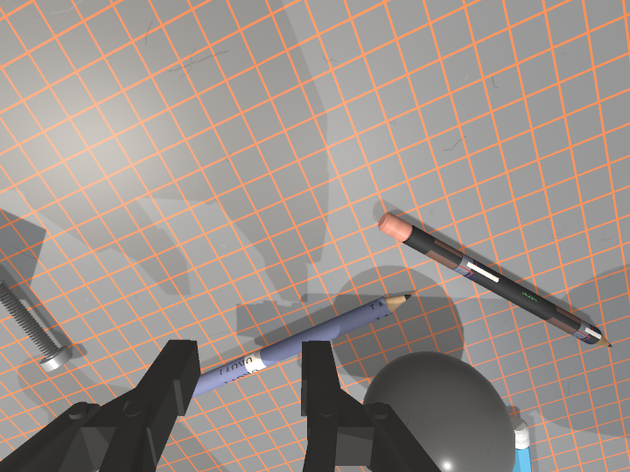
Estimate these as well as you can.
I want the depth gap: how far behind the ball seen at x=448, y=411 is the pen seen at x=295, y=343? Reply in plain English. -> Something like 36 millimeters.
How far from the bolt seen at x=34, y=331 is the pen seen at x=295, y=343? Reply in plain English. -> About 113 millimeters, straight-line.
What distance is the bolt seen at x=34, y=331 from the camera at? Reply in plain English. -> It's about 150 millimeters away.
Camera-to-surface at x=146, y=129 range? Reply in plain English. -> Around 129 millimeters.
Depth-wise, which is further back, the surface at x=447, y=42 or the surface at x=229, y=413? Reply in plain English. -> The more distant is the surface at x=229, y=413.
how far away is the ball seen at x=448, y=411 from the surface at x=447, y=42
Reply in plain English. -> Just about 124 millimeters.
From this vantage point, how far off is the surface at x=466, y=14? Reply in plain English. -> Close to 115 millimeters.
